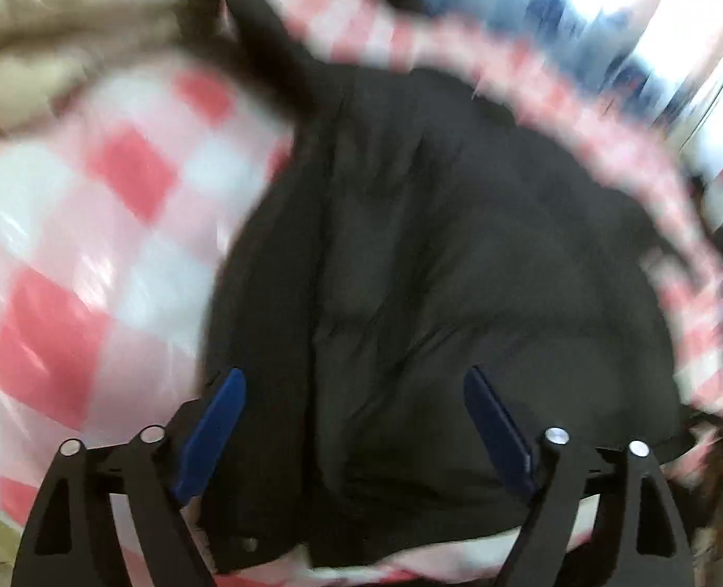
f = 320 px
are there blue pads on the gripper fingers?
Yes, on both fingers.
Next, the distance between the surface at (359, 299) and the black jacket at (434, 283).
approximately 5.1 cm
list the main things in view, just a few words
Black jacket, checkered tablecloth, gripper fingers
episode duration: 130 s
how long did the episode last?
The episode lasted 130 s.
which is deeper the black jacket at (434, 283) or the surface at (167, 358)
the black jacket at (434, 283)
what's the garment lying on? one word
Tablecloth
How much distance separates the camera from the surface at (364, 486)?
approximately 15.4 cm
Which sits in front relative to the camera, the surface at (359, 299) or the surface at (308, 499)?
the surface at (308, 499)
